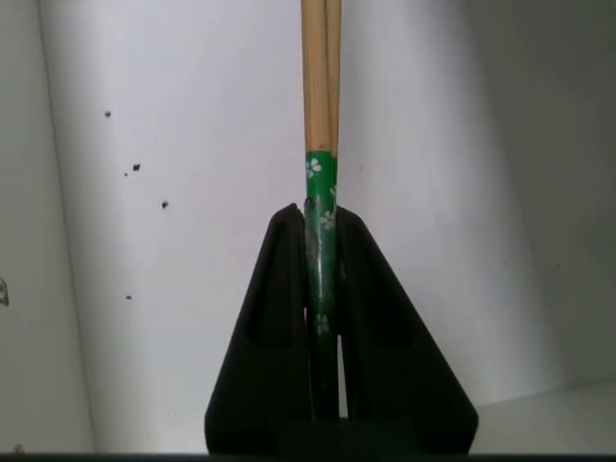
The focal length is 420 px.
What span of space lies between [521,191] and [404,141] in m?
0.06

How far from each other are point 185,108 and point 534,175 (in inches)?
7.22

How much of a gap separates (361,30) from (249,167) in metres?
0.10

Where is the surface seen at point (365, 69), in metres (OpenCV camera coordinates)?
(0.030, -0.085, 0.224)

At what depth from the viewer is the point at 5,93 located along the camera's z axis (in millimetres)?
178

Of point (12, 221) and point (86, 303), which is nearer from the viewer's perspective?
point (12, 221)

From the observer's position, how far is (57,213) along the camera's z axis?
0.674 feet

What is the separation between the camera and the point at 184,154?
0.709 ft

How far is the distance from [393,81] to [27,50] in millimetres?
189

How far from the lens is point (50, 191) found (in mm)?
202

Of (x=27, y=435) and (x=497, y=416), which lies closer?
(x=27, y=435)

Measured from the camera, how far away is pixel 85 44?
22.5 cm

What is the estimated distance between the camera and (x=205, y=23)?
224 mm

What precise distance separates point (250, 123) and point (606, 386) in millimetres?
214

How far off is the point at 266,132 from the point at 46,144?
0.11 m

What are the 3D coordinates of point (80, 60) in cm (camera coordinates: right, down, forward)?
(-12.6, -9.4, 22.4)

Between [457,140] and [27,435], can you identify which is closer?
[27,435]

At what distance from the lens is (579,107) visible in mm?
223

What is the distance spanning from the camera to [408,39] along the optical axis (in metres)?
0.23

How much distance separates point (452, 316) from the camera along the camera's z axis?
208mm

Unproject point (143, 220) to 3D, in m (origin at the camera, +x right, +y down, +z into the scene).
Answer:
(-0.086, -0.005, 0.212)
